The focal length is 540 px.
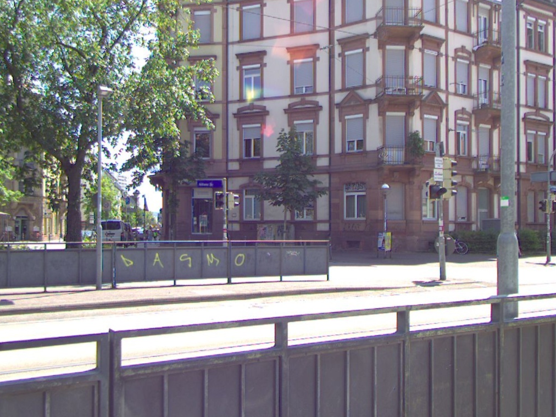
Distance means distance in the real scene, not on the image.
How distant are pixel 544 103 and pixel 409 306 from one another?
33.4 meters

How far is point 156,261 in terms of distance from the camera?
1205cm

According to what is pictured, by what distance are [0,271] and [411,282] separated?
370 inches

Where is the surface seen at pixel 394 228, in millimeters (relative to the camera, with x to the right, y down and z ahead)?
(6422, 1081, 30682)

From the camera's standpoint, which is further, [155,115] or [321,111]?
[321,111]

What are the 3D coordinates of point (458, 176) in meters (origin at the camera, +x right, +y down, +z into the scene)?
(10.76, -1.84, 33.37)

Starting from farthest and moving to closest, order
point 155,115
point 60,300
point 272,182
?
point 272,182 → point 155,115 → point 60,300

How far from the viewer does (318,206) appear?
32438mm

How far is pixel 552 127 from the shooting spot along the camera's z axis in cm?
3893

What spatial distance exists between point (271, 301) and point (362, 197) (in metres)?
21.2

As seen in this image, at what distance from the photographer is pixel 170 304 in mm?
9688

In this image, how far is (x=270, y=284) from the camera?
11.7 m

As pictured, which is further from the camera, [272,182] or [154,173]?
[154,173]

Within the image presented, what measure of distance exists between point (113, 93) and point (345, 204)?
1710 cm

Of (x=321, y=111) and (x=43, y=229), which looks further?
(x=43, y=229)

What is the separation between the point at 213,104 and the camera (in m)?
34.3

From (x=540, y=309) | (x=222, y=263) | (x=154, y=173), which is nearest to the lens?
(x=540, y=309)

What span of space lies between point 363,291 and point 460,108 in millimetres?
24517

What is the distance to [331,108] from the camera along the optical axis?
1264 inches

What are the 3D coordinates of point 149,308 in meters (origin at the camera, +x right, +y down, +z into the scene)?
(-2.28, 1.70, 9.41)

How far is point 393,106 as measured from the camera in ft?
101

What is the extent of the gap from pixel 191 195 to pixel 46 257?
941 inches

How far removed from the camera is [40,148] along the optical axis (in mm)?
20376
